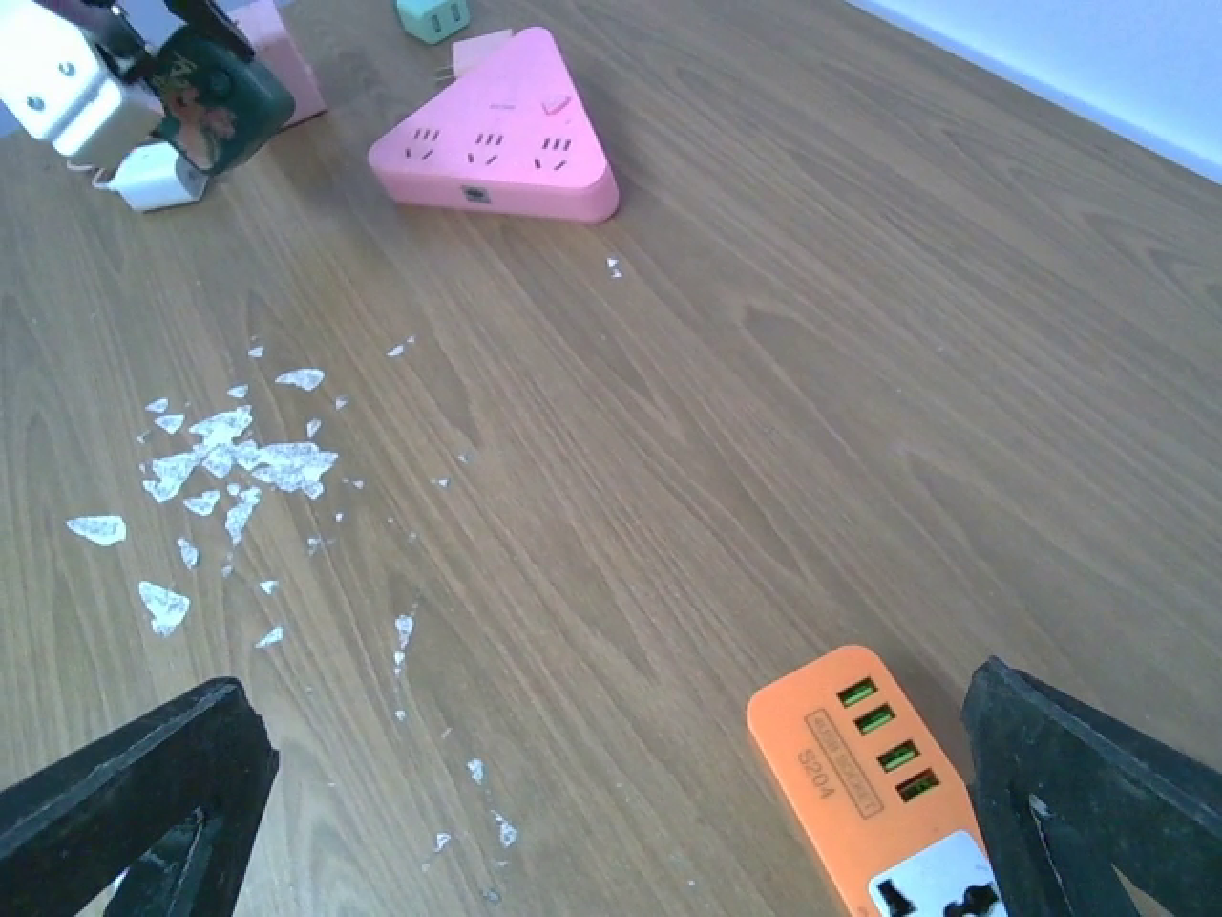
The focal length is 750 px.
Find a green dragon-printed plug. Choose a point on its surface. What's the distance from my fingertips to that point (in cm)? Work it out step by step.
Where the fingertips would meet: at (617, 718), depth ≈ 9.6 cm
Green dragon-printed plug: at (226, 106), depth ≈ 38.5 cm
Ahead = object depth − fingertip depth = 38.5 − 9.6 = 28.9 cm
Right of the fingertips ≈ -20.3 cm
Down from the fingertips ≈ -21.8 cm
Total distance = √(ahead² + right² + down²) = √(28.9² + (-20.3)² + (-21.8)²) = 41.5 cm
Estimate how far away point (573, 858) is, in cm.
25.4
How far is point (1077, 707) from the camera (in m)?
0.08
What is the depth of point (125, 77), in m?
0.30
